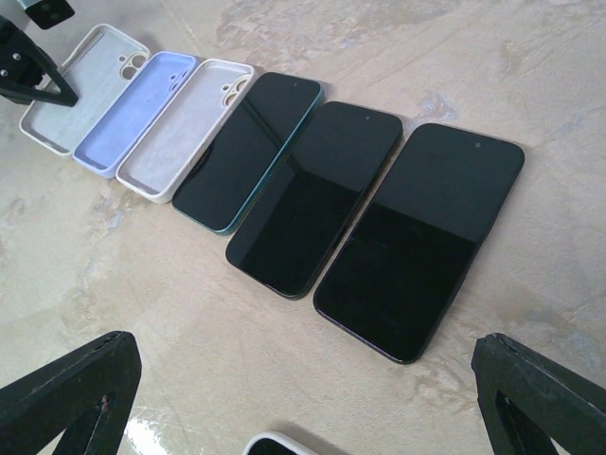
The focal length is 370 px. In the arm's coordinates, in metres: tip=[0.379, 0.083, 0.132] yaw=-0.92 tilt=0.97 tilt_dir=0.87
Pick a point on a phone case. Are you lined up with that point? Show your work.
Phone case: at (112, 137)
Spot straight below the gripper: (376, 388)
Offset right in the picture ≈ -0.247 m
Offset up in the picture ≈ 0.236 m
Picture right, in the arm's axes = (cos(yaw), sin(yaw)) = (cos(-0.92), sin(-0.92)) = (0.606, -0.796)
Picture up, in the arm's axes = (-sin(yaw), cos(yaw)) = (0.796, 0.606)
Move = offset right × picture right + offset up × picture up = -0.247 × (0.606, -0.796) + 0.236 × (0.796, 0.606) = (0.038, 0.340) m
Goal = tip + move = (0.379, 0.083) + (0.038, 0.340) = (0.417, 0.423) m
Length of the move = √(0.038² + 0.340²) = 0.342 m
Lined up (within 0.02 m)? 0.342 ≥ 0.02, so no
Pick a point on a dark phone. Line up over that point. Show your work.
Dark phone: at (215, 194)
Spot straight below the gripper: (376, 388)
Offset right in the picture ≈ -0.112 m
Offset up in the picture ≈ 0.139 m
Picture right, in the arm's axes = (cos(yaw), sin(yaw)) = (cos(-0.92), sin(-0.92)) = (0.606, -0.796)
Picture up, in the arm's axes = (-sin(yaw), cos(yaw)) = (0.796, 0.606)
Move = offset right × picture right + offset up × picture up = -0.112 × (0.606, -0.796) + 0.139 × (0.796, 0.606) = (0.043, 0.173) m
Goal = tip + move = (0.379, 0.083) + (0.043, 0.173) = (0.422, 0.256) m
Length of the move = √(0.043² + 0.173²) = 0.178 m
Lined up already (within 0.02 m)? 0.178 ≥ 0.02, so no
